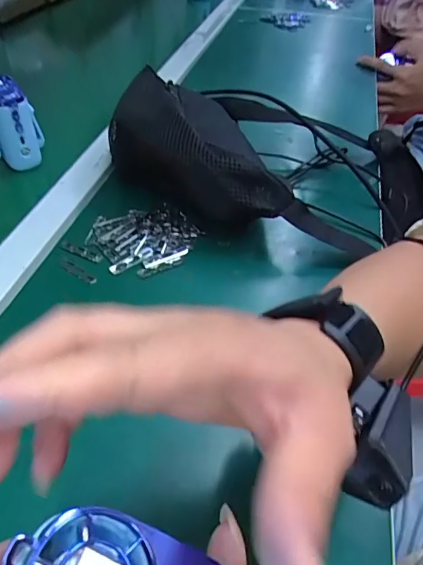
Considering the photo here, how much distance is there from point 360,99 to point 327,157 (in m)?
0.40

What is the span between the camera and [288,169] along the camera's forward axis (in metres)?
0.53

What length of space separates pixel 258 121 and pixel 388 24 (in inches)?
48.28

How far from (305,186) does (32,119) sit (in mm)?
310

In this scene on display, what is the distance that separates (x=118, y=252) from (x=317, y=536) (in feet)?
1.07

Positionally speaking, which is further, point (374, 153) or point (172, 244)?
point (374, 153)

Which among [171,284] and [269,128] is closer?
[171,284]

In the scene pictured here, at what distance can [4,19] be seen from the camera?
914mm

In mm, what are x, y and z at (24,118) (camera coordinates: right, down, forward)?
(-199, -175, 469)

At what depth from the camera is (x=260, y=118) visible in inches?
20.24

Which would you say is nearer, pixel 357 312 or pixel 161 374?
pixel 161 374

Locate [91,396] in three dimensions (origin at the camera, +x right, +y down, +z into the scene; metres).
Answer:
(-0.032, 0.030, 0.118)

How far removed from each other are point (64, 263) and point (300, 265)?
0.21 m

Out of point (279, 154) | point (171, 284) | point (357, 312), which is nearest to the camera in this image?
point (357, 312)

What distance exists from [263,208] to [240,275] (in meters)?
0.06

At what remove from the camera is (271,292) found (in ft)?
1.32

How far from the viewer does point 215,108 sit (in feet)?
1.61

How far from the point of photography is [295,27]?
0.89m

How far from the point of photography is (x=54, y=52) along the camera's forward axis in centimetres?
115.0

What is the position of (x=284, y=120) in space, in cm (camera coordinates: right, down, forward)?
(8.4, -18.7, 51.4)

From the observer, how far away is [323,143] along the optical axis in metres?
0.48

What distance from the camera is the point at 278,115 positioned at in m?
0.51

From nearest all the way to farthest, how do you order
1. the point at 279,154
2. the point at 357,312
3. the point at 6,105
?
1. the point at 357,312
2. the point at 6,105
3. the point at 279,154
